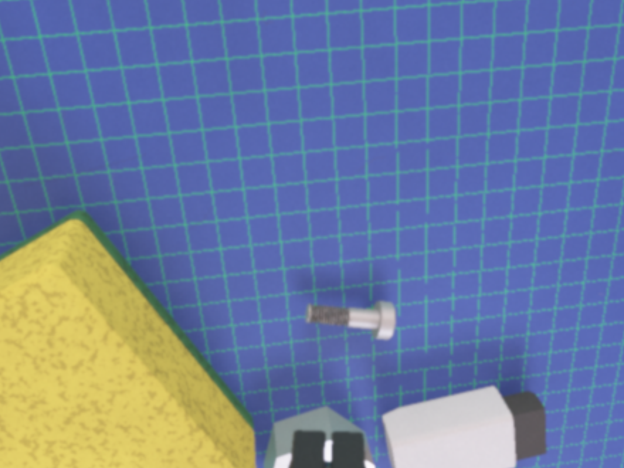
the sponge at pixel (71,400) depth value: 6 in
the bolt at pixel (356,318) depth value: 8 in
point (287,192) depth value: 7 in
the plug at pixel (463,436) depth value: 8 in
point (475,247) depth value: 8 in
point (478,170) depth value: 7 in
